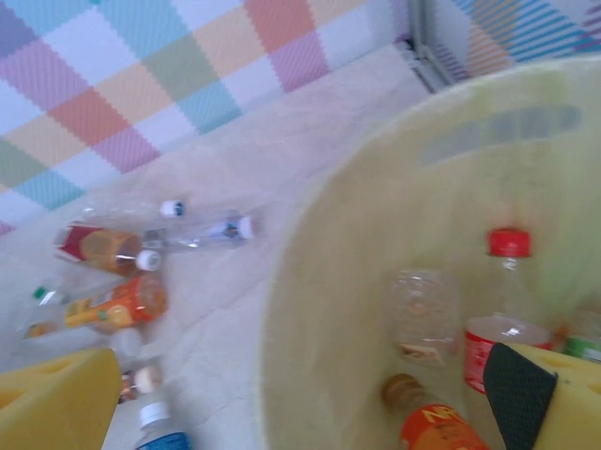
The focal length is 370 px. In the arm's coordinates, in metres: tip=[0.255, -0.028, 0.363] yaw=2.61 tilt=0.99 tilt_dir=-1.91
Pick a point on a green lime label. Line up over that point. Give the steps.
Green lime label: at (578, 347)
Going straight down, the gripper lands at: (392, 410)
Error right in the image: about 0.146 m
Error up in the image: about 0.038 m
Image right, in the arm's axes = (cos(yaw), sin(yaw)) = (cos(2.61), sin(2.61)) = (-0.862, 0.507)
Image up, in the arm's axes = (-sin(yaw), cos(yaw)) = (-0.507, -0.862)
Move = error right * image right + error up * image up = 0.146 * (-0.862, 0.507) + 0.038 * (-0.507, -0.862) = (-0.145, 0.041) m
New position = tip + move = (0.255, -0.028) + (-0.145, 0.041) = (0.110, 0.013) m
Length of the move = sqrt((-0.145)^2 + 0.041^2) = 0.151 m
Lined up already (within 0.02 m)? 0.151 >= 0.02, so no
